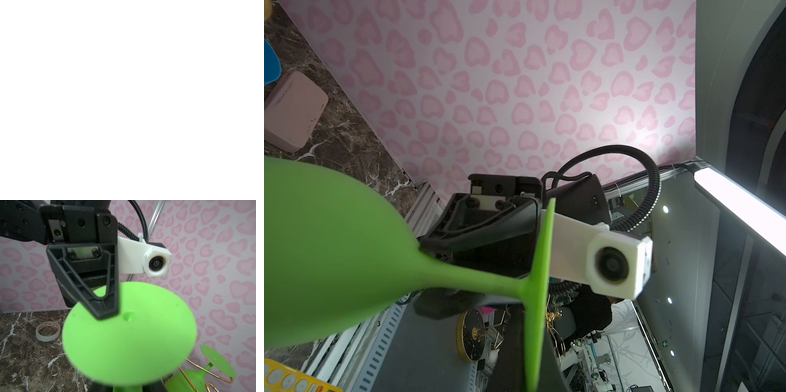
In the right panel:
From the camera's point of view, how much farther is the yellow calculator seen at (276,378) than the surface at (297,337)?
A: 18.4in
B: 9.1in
B

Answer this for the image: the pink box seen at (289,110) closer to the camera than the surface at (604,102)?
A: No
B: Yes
B

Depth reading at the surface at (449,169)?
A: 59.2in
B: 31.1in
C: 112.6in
B

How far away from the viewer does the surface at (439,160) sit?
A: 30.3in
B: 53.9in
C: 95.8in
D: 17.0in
A

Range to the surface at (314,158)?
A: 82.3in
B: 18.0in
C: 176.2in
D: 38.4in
B

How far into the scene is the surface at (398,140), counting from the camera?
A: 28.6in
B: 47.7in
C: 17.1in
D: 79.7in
A

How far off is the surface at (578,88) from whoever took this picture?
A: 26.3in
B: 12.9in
A

